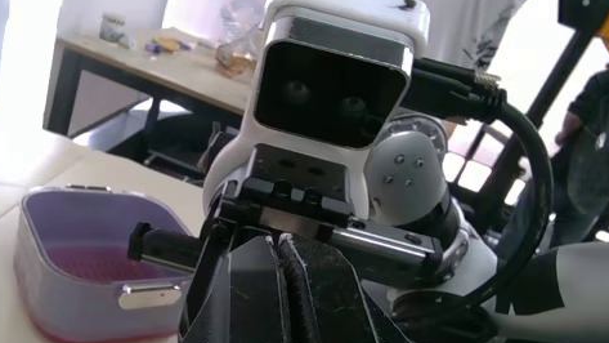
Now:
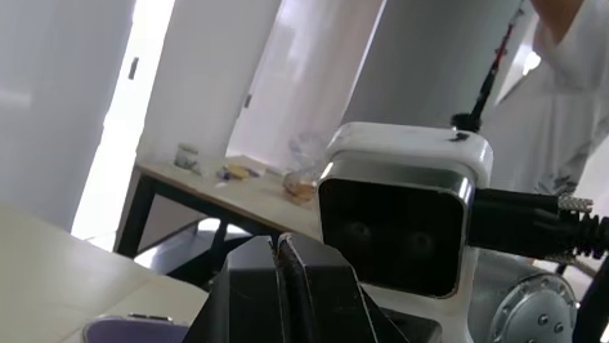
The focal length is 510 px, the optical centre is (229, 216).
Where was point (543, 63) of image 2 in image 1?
out of view
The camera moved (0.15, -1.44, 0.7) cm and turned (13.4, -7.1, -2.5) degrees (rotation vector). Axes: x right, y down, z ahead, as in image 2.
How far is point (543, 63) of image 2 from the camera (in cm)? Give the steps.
Match in image 1: out of view, so can't triangulate
Depth by eye ≈ 99.4 cm
